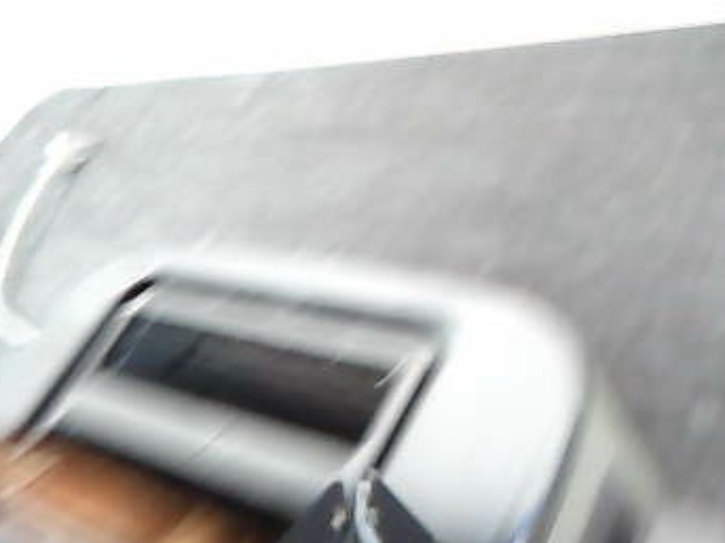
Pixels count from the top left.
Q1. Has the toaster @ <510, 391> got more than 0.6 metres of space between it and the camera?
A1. Nope

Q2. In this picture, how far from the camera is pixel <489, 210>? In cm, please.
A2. The depth is 57.5 centimetres.

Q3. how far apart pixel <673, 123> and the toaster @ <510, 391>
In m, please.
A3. 0.345 metres or so.

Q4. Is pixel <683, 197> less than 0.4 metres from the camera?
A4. Nope

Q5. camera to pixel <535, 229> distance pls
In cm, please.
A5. About 54.5 centimetres.

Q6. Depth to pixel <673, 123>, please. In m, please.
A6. Looks like 0.546 metres.

